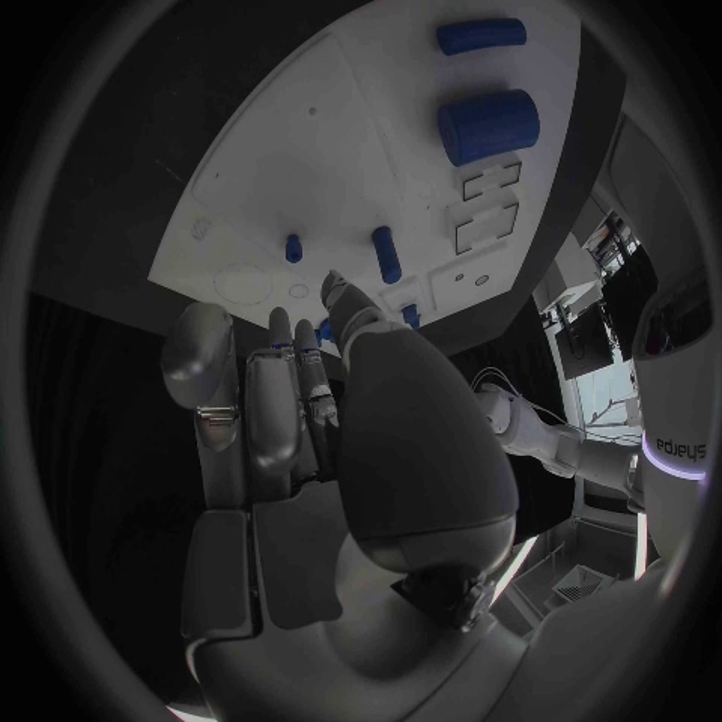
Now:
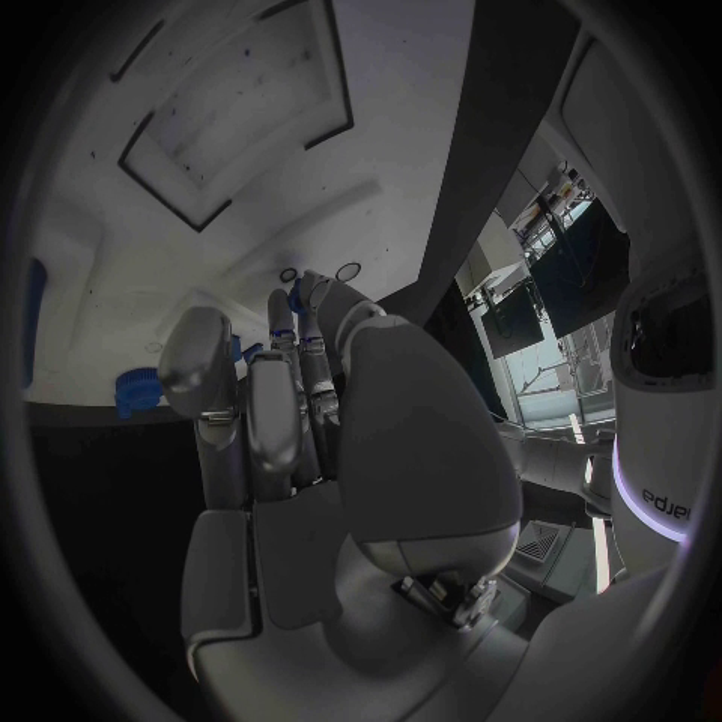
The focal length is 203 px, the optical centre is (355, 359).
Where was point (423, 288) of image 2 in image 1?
[513, 297]
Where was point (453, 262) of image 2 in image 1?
[534, 280]
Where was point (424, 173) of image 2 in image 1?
[525, 238]
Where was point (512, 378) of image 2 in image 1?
[581, 403]
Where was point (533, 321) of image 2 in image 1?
[605, 343]
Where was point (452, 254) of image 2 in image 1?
[533, 275]
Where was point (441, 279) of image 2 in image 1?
[525, 291]
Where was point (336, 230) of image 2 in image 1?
[485, 261]
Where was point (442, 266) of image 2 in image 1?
[527, 283]
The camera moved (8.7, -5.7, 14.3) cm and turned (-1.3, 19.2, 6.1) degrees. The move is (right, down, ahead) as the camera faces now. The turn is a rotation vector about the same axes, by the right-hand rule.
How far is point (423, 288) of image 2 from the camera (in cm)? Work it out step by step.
Same point in image 1: (513, 297)
Lens distortion: too large to triangulate
Depth by eye ≈ 28.9 cm
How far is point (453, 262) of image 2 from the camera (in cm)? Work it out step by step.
Same point in image 1: (534, 280)
Lens distortion: too large to triangulate
Depth by eye ≈ 25.0 cm
